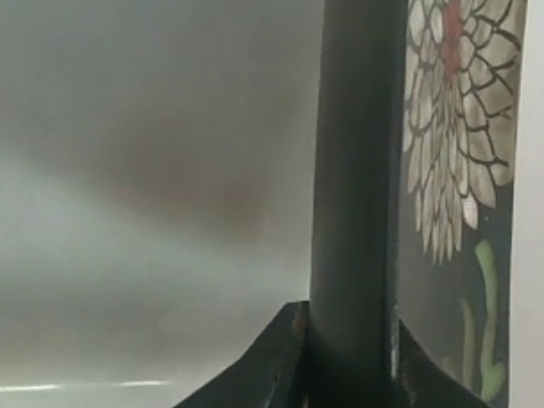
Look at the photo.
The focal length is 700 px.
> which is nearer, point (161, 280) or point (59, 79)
point (59, 79)
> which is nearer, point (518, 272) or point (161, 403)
point (161, 403)
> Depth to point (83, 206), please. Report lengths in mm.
205 mm
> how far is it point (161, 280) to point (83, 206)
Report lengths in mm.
38 mm
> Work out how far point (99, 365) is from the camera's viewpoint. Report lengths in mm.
222 mm
